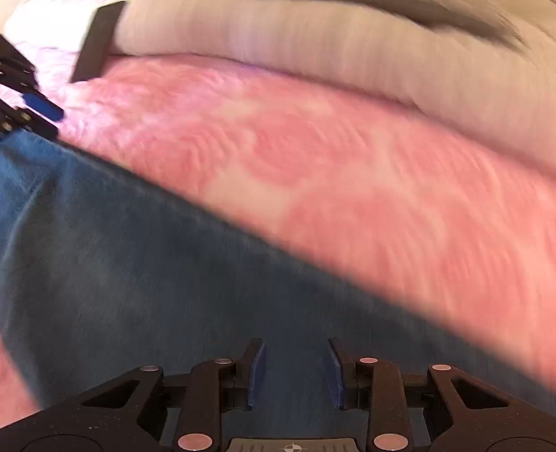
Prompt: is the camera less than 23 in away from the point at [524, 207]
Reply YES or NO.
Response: YES

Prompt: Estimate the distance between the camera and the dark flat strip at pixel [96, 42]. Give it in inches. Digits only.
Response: 16.9

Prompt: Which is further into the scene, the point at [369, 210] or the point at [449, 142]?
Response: point at [449, 142]

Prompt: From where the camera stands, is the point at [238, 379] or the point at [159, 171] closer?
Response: point at [238, 379]

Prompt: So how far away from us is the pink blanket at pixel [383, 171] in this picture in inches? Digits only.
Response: 12.6

